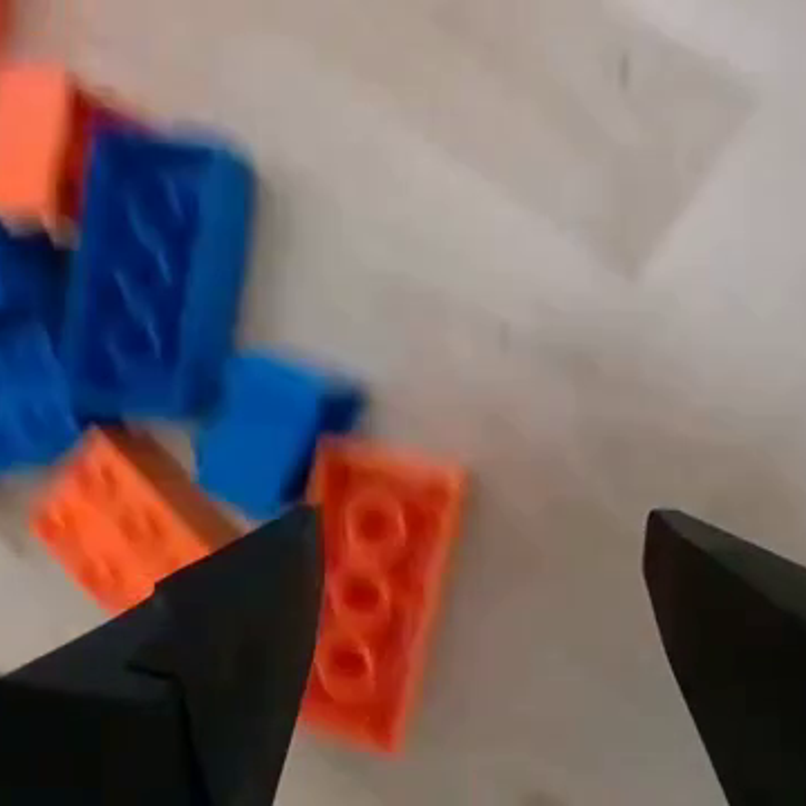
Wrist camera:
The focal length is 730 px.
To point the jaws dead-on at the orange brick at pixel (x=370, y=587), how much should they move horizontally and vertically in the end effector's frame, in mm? It's 24 millimetres to the left and 38 millimetres down.
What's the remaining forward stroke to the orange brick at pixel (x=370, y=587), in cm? 3.9 centimetres in the pointing direction.
